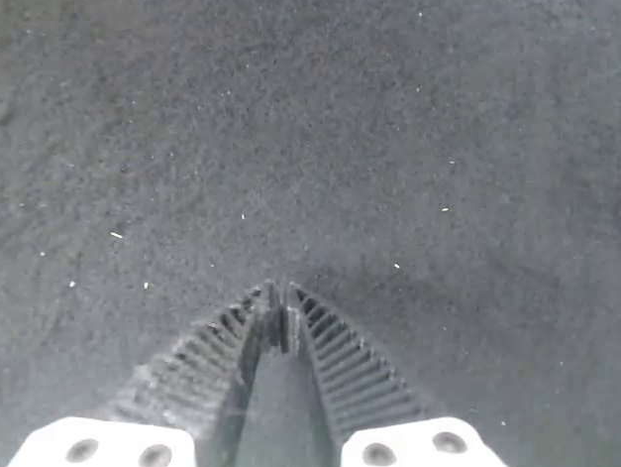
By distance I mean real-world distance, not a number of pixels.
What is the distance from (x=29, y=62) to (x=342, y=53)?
10.3 centimetres

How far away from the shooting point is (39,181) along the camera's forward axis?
5.71 inches

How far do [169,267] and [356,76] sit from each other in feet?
0.277

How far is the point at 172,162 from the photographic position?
14.4 centimetres

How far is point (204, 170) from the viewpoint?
0.143 metres

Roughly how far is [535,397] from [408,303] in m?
0.047

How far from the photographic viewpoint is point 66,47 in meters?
0.147

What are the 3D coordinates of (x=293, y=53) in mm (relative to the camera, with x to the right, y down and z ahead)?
(-5, -58, 144)

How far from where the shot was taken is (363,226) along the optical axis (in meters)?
0.141

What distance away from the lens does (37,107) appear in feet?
0.481

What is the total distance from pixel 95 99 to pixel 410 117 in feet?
0.334

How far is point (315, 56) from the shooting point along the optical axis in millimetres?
144

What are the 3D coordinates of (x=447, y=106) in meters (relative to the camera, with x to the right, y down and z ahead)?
(0.043, -0.040, 0.142)

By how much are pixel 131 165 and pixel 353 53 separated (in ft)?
0.261

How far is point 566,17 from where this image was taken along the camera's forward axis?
14.3 cm

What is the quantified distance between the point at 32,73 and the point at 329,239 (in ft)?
0.368

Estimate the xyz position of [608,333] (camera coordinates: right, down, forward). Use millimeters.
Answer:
(90, 30, 138)

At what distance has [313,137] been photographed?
0.143 meters
